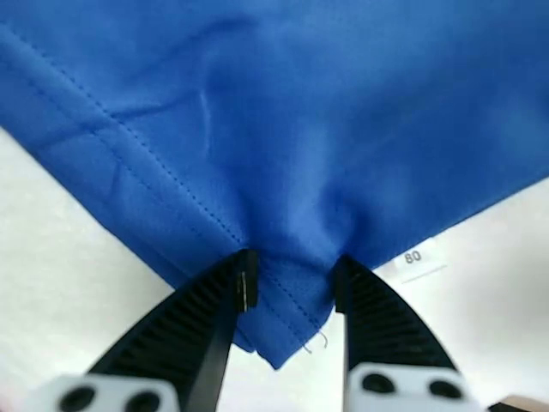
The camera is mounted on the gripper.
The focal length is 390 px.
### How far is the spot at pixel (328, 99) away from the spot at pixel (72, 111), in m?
0.072

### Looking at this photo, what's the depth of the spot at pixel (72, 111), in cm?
10.9

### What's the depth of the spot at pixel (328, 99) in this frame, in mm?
108

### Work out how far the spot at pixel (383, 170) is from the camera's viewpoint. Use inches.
4.7

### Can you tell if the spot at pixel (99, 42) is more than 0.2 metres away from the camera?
no

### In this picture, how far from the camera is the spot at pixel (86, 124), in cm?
11.1

